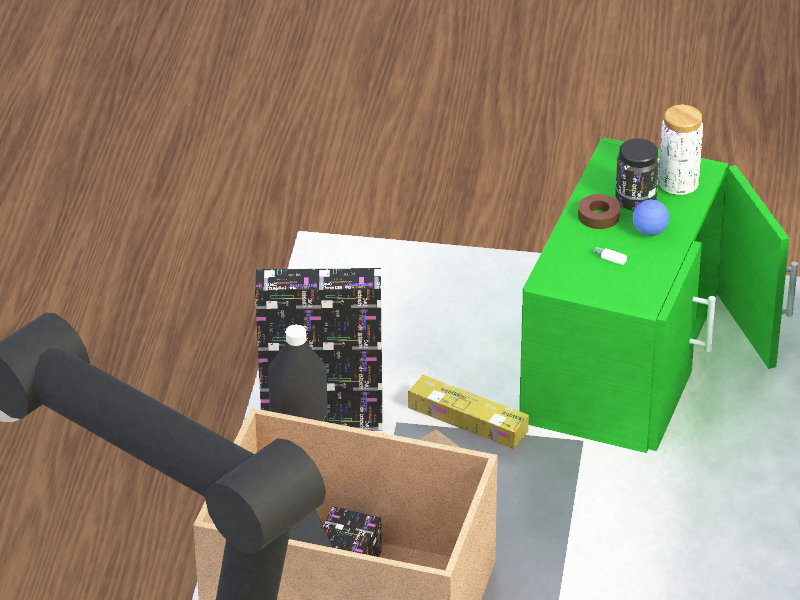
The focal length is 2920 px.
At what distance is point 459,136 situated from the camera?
643.3cm

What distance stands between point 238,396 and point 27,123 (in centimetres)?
104.3

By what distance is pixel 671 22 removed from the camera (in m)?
6.77

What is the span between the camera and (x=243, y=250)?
20.111 feet

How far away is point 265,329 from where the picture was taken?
4.50 metres

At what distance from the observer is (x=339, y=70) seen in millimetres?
6628

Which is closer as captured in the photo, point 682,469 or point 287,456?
point 287,456

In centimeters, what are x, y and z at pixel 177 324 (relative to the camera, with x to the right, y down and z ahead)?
(-45.3, 5.0, 594.6)

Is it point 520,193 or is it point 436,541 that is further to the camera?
point 520,193

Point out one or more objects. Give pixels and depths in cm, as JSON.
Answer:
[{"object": "jar", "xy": [680, 150], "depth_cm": 459.9}, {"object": "box", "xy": [468, 411], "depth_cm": 462.1}]

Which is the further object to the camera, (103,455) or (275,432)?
(103,455)

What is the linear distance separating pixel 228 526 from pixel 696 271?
1219mm

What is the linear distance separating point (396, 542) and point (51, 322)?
2.578 ft

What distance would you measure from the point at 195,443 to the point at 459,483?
2.419ft

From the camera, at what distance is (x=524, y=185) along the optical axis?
20.656 ft

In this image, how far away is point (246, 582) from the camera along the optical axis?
12.157 feet

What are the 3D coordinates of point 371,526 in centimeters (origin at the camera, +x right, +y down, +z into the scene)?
(-4.3, 33.8, 436.5)

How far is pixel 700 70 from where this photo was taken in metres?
6.62
